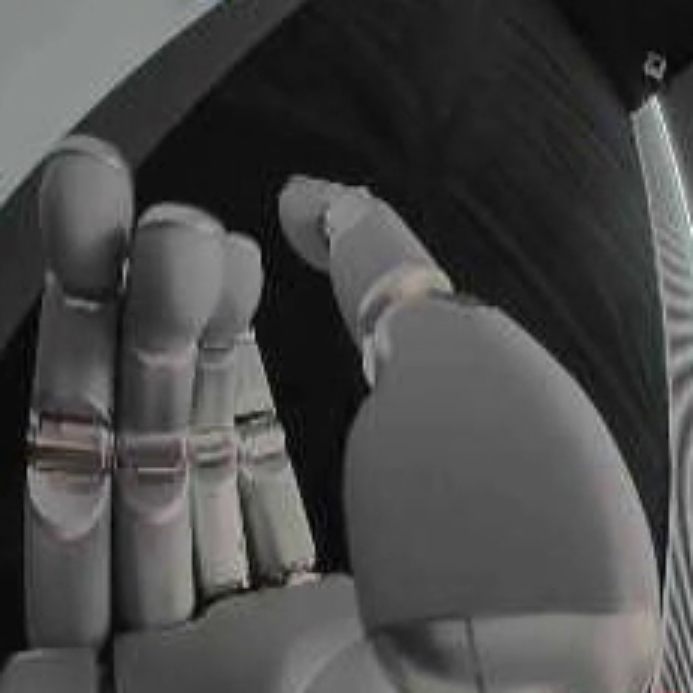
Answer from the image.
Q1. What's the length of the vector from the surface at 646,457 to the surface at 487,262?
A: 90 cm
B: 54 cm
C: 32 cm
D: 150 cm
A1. A

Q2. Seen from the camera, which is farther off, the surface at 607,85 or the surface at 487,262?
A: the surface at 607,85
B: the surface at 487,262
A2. A

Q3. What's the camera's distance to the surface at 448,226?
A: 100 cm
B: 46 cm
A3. A

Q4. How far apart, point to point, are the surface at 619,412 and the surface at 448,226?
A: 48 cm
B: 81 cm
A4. B

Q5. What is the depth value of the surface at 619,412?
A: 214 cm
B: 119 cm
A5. B

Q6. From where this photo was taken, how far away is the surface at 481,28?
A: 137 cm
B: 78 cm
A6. A

